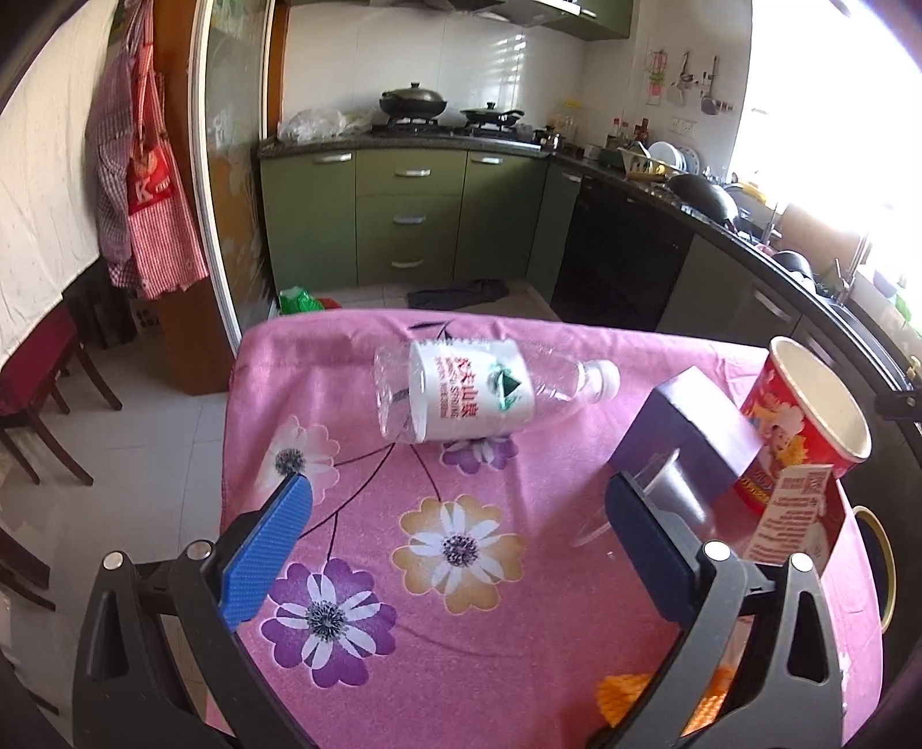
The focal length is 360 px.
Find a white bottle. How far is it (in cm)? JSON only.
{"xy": [439, 391], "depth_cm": 20.1}
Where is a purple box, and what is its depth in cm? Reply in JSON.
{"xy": [686, 412], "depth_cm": 17.5}
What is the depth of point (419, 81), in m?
1.386
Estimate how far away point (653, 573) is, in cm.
7.2
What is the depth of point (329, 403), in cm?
25.3
